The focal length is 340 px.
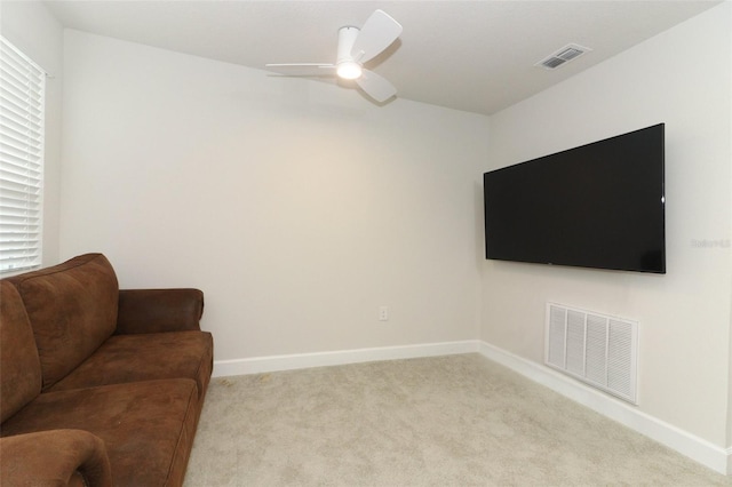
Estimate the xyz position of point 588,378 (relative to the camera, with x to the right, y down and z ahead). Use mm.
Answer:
(1580, 962, 2438)

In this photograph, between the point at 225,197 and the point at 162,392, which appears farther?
the point at 225,197

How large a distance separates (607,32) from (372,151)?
186cm

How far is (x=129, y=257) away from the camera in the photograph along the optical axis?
8.39ft

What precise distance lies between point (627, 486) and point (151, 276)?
318 centimetres

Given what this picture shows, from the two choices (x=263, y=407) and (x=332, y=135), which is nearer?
(x=263, y=407)

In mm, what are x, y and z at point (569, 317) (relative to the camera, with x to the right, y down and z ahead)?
(1557, 566, 2633)

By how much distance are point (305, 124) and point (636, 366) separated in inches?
118

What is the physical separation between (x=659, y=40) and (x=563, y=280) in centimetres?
168

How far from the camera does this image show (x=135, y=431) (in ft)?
3.76

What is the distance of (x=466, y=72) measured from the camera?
2748 millimetres

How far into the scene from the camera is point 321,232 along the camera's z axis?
306cm

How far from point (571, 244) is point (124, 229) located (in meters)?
3.29

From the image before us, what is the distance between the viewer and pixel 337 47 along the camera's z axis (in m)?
2.33

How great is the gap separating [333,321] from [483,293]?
5.28 ft

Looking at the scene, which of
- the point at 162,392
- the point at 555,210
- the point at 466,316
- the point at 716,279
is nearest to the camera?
the point at 162,392

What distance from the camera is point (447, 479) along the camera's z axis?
1.67 m

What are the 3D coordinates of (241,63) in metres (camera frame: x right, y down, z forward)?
(-1.00, -1.46, 2.77)

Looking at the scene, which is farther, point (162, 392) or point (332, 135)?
point (332, 135)

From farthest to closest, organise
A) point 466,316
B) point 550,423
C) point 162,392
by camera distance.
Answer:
point 466,316 → point 550,423 → point 162,392

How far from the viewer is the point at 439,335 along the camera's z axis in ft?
11.4

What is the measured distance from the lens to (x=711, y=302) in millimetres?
1855

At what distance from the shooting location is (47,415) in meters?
1.24
